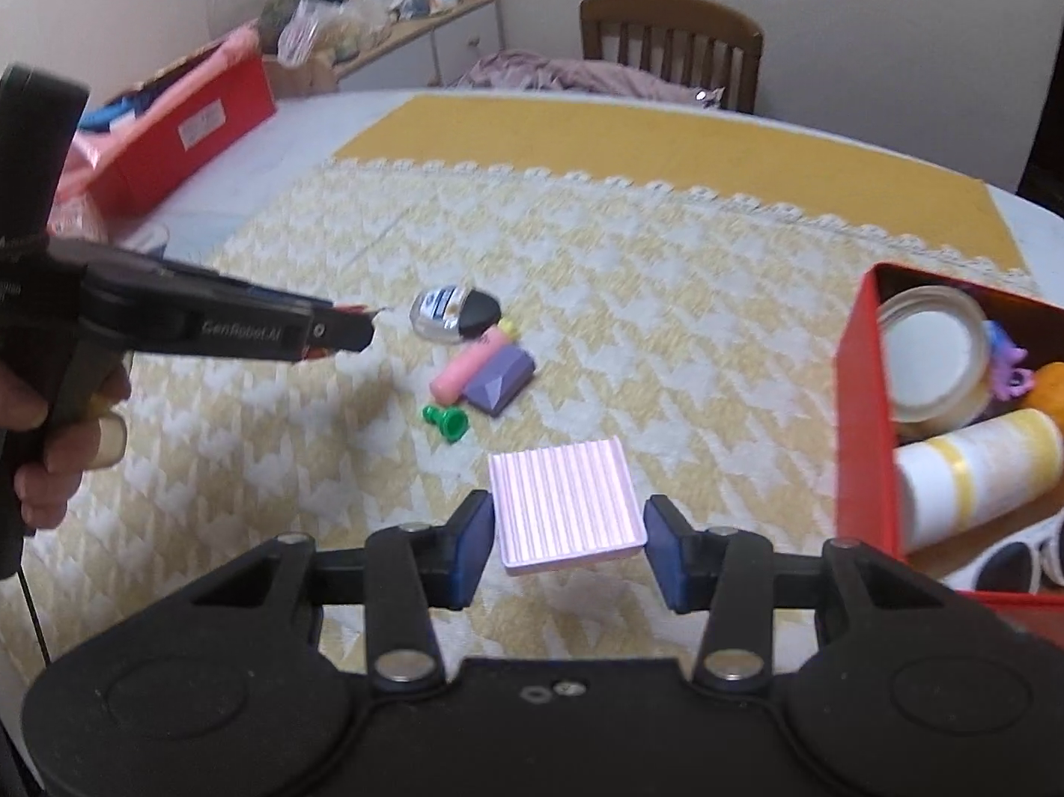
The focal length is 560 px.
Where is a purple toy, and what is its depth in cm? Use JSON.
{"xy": [506, 373], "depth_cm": 28.5}
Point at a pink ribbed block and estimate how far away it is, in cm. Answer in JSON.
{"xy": [564, 501], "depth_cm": 14.7}
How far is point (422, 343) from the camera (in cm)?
32.5
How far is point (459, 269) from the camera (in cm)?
37.1
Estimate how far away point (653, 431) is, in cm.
27.3
